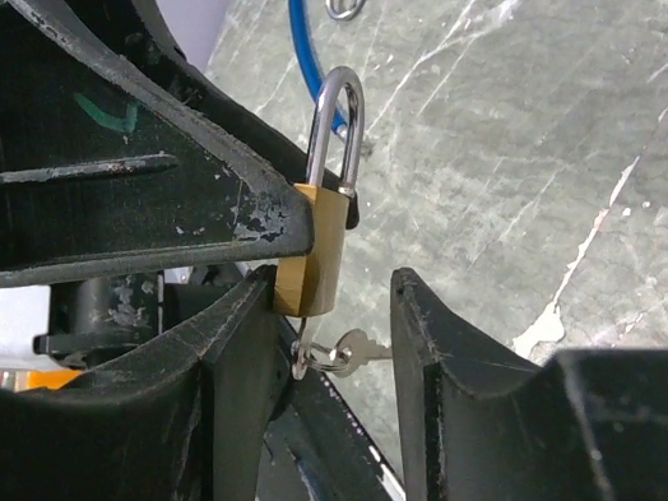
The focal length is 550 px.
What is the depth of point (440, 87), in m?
0.34
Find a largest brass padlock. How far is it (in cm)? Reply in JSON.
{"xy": [309, 274], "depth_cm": 13.1}
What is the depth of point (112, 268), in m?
0.12
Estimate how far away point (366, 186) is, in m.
0.38
